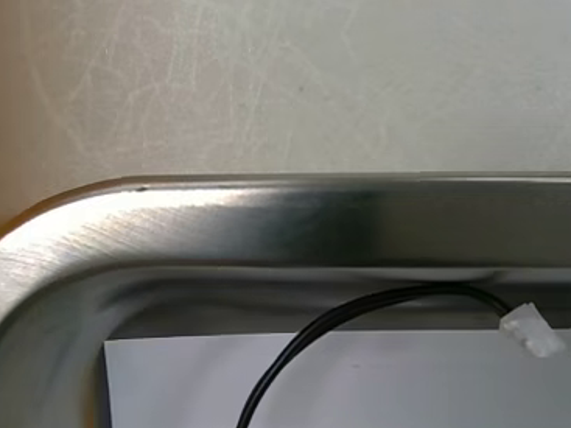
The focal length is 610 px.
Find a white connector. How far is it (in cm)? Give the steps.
Position in the image: (528, 330)
Edge pixels: (512, 311), (549, 356)
Apparent size = √((549 − 512)² + (356 − 311)²) = 58 px
True size ≈ 1.1 cm
Distance = focal length × true size ÷ apparent size = 610 × 1.1 ÷ 58 = 11.6 cm
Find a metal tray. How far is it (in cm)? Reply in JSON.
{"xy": [313, 217], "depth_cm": 8.1}
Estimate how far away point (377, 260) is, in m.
0.08
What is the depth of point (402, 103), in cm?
10.9
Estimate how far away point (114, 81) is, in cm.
10.9
